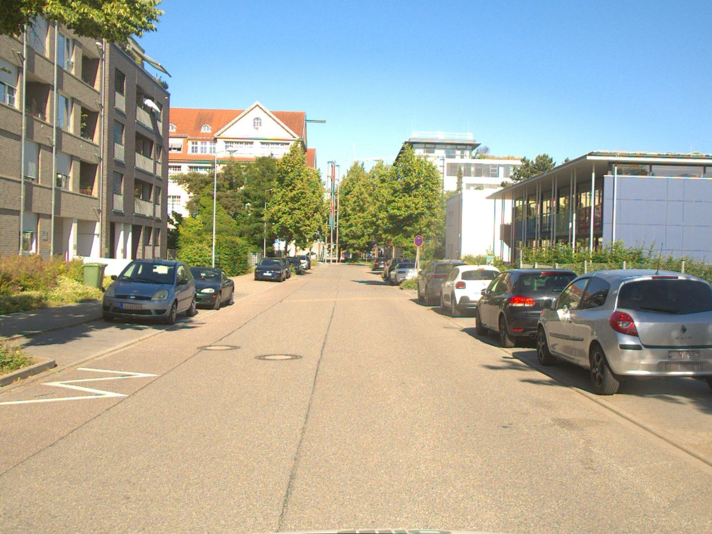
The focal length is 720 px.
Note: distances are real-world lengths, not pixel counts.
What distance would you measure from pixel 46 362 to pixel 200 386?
2855mm

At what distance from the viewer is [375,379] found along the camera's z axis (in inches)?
382

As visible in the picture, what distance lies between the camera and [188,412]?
752cm

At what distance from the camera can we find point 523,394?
8838 millimetres

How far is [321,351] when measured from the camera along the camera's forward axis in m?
12.5

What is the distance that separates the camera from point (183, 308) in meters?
18.1

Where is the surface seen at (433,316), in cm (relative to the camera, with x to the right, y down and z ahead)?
(238, 143, 2206)

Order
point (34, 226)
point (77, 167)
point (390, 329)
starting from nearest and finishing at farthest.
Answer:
point (390, 329) → point (34, 226) → point (77, 167)

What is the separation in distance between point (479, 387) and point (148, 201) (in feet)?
150

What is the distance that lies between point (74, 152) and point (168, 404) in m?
32.6

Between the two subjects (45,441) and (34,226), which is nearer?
(45,441)

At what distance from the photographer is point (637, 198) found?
127 ft

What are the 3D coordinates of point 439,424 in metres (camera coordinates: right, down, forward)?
(0.82, 1.48, 7.11)

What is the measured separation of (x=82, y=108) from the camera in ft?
134

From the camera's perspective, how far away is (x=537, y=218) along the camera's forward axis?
5067cm

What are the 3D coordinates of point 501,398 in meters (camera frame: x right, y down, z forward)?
(1.75, 1.50, 8.62)

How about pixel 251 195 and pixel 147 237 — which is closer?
pixel 147 237

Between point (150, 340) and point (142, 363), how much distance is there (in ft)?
11.2

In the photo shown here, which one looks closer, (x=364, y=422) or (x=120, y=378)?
(x=364, y=422)

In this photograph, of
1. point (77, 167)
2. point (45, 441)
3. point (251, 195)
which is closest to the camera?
point (45, 441)

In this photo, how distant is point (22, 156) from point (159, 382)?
2599 cm

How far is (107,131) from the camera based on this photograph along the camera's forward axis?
4150 cm

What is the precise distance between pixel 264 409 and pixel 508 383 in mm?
3589
